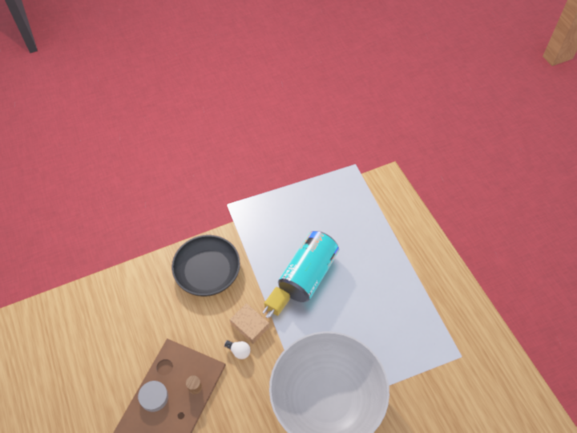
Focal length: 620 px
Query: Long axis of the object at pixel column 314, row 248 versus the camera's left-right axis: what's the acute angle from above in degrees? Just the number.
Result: 60
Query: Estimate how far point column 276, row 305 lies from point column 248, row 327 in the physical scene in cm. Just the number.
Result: 6
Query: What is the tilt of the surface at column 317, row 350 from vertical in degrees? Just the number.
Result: 37
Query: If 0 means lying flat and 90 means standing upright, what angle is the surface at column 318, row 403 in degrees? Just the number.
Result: 0
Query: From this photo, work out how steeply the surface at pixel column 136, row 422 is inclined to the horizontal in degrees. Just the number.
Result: 0
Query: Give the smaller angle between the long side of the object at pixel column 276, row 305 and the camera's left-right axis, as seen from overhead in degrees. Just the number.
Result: 57
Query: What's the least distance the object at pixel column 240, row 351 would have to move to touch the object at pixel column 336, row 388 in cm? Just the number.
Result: 7
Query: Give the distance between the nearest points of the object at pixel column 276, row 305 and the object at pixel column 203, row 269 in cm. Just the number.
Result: 7
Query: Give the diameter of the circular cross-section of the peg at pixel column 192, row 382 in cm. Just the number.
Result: 2
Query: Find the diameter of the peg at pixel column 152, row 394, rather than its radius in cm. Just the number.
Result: 5
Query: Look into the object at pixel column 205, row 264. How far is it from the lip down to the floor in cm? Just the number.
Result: 2
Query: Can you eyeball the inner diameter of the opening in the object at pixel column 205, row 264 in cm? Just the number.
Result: 12
